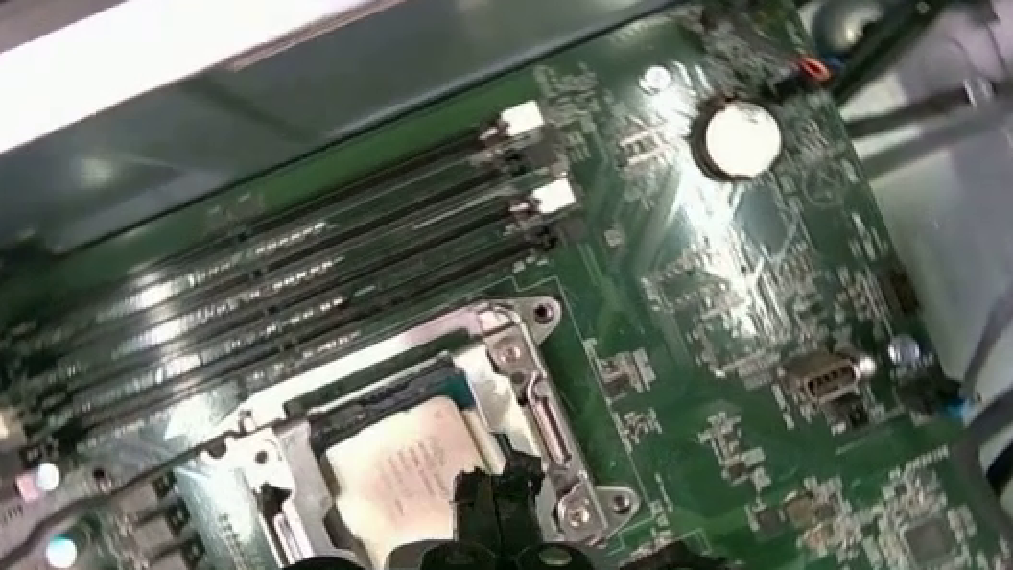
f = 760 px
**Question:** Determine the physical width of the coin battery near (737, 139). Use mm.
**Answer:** 25 millimeters

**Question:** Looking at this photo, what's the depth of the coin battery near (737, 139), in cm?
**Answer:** 20.3 centimeters

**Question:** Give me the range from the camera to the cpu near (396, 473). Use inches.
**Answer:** 7.8 inches

